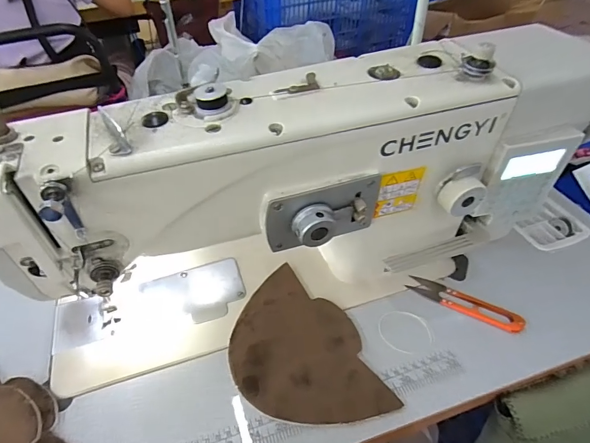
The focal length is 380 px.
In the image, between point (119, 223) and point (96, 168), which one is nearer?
point (96, 168)

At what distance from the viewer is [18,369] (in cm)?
37.4

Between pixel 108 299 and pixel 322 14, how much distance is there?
4.377 ft

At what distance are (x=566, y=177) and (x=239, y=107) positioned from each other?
566 millimetres

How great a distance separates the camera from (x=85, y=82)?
919 mm

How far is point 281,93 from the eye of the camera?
0.309 metres

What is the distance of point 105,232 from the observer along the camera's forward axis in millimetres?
291

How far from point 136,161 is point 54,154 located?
6.0 cm

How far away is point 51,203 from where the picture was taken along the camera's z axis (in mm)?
234

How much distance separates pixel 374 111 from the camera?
294 mm

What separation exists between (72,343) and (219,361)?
0.555 ft

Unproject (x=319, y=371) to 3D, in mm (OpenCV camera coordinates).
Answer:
(24, 147, 375)

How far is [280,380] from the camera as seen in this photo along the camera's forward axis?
36.7cm

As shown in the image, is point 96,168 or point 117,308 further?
point 117,308

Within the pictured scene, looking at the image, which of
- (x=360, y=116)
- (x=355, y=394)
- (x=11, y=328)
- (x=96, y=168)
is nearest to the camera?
(x=96, y=168)

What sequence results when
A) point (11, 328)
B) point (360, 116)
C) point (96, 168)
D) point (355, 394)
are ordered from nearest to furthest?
point (96, 168) < point (360, 116) < point (355, 394) < point (11, 328)

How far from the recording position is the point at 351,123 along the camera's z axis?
0.944ft

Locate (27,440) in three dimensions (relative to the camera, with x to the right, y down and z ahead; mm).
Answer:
(-241, 197, 322)

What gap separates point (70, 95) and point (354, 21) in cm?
106.9

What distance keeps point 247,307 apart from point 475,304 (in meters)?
0.251

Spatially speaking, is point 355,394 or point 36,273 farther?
point 355,394

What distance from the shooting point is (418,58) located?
346 millimetres

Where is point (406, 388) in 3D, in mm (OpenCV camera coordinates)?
(106, 161, 372)
